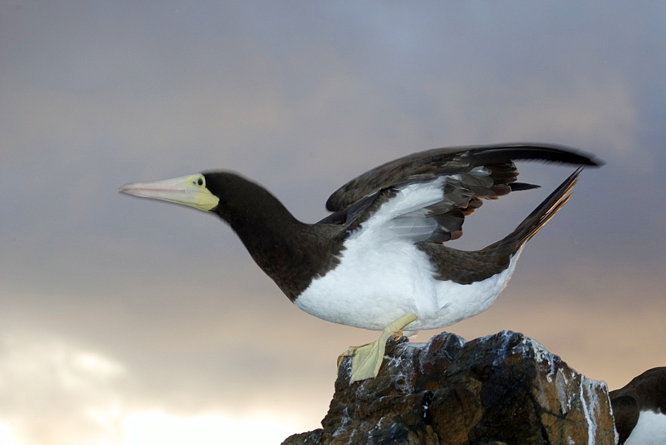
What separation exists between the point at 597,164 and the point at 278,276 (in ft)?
7.24

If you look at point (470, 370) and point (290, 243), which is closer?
point (470, 370)

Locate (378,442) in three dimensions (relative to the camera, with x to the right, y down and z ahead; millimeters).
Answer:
(261, 1259, 3398)

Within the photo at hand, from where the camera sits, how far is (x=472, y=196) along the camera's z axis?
4340 millimetres

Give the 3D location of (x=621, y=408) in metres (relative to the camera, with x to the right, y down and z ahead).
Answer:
(2.47, 1.60, 5.10)

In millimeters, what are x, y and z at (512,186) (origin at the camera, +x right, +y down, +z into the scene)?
(1550, -313, 5129)

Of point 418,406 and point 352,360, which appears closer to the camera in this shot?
point 418,406

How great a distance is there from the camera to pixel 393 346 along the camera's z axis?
4215 millimetres

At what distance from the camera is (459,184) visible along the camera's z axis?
4.02 m

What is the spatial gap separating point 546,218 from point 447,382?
6.65 ft

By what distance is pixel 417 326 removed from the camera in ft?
14.6

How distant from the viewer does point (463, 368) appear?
140 inches

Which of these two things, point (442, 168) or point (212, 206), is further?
point (212, 206)

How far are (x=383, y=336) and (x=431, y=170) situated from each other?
4.06ft

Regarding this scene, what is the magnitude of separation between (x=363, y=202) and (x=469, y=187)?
2.82ft

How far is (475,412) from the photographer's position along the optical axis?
11.1 feet

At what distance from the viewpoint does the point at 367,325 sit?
4.31m

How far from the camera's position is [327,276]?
13.5 ft

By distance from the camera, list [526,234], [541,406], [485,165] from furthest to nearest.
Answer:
[526,234], [485,165], [541,406]

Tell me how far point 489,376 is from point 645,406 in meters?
2.82

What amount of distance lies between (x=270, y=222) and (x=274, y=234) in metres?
0.09

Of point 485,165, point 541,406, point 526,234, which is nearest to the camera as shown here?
point 541,406

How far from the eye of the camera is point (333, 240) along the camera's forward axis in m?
4.21
